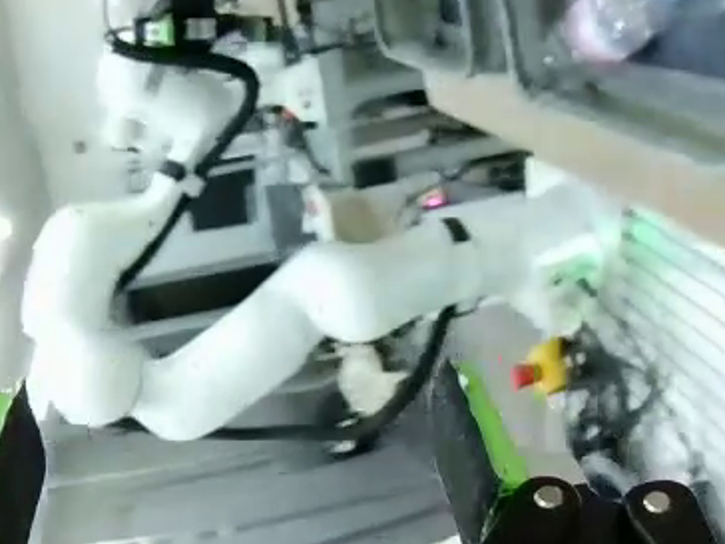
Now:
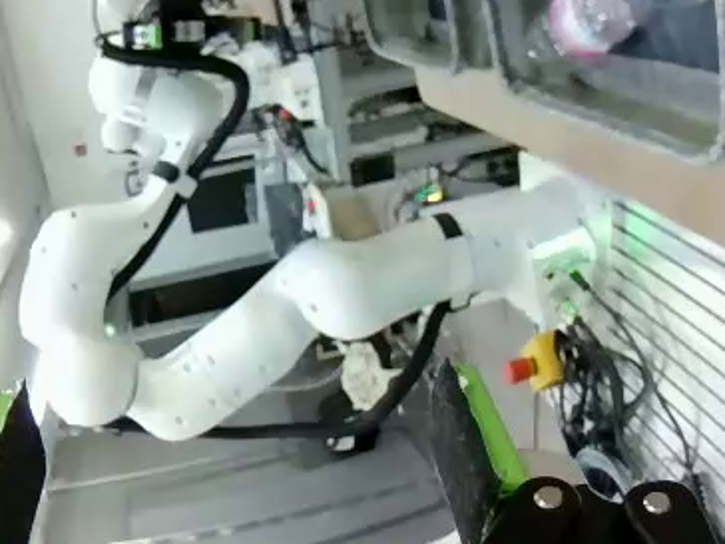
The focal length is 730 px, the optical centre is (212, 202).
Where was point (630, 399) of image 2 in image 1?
[636, 406]
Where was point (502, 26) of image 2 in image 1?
[518, 32]
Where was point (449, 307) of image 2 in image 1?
[454, 312]
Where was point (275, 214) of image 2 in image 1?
[276, 215]
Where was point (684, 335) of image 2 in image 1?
[691, 344]
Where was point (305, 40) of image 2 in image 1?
[309, 42]
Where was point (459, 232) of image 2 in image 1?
[466, 236]
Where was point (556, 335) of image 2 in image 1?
[562, 341]
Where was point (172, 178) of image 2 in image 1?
[179, 176]
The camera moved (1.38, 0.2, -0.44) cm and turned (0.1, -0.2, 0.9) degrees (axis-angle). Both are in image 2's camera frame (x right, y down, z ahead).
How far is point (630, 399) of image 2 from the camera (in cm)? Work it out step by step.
Same point in image 1: (636, 406)
Lens distortion: too large to triangulate
Depth by eye ≈ 80.3 cm
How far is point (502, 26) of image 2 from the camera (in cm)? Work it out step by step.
Same point in image 1: (518, 32)
Lens distortion: too large to triangulate
Depth by eye ≈ 56.4 cm
